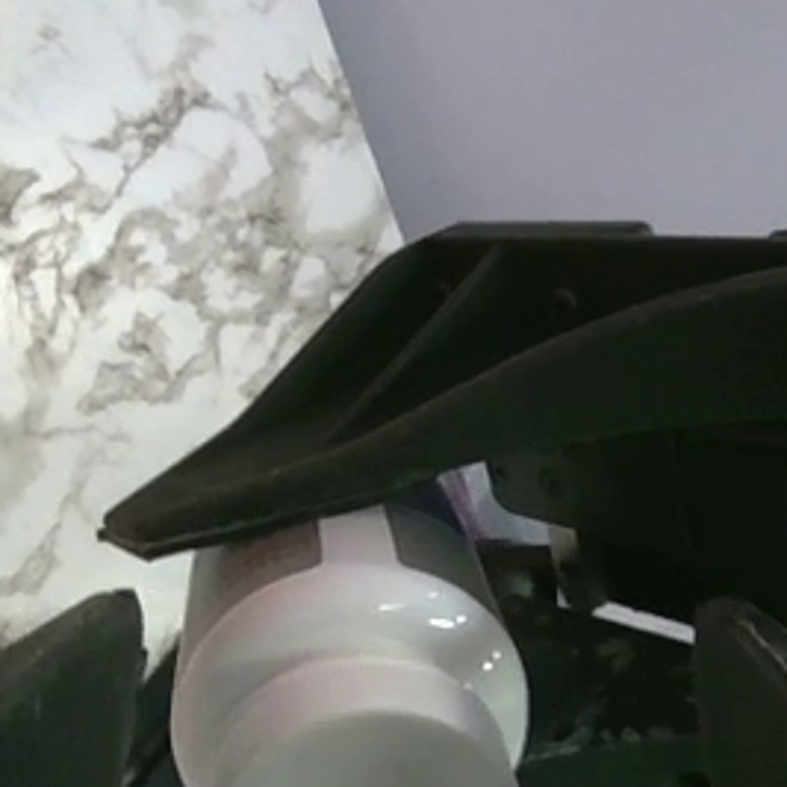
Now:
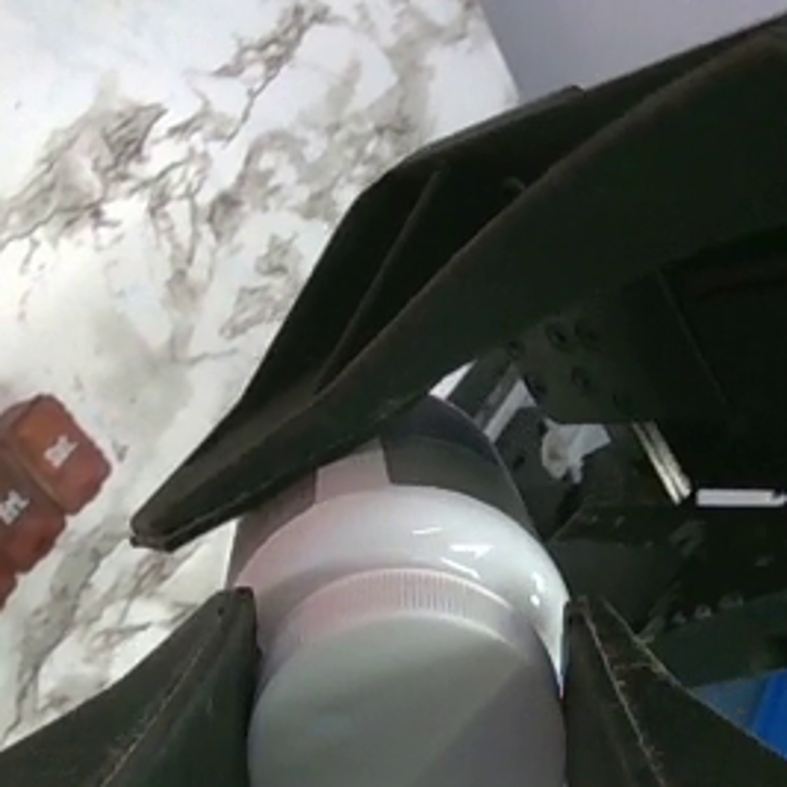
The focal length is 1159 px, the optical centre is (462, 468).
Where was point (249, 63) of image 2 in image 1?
[127, 138]
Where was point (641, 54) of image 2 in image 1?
[507, 170]
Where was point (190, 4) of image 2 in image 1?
[71, 74]
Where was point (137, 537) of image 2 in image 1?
moved
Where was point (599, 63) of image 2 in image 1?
[467, 174]
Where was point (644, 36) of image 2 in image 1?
[511, 154]
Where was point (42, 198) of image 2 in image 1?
out of view
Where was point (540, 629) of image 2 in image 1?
[488, 723]
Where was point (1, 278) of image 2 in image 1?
out of view
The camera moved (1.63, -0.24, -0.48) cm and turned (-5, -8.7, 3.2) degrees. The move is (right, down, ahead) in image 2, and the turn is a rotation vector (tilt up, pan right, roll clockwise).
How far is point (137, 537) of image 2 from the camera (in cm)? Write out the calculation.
Match in image 1: it moved, so can't triangulate
Depth ≈ 18.3 cm
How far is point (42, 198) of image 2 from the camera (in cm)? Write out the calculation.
Match in image 1: out of view, so can't triangulate
Depth ≈ 44.2 cm
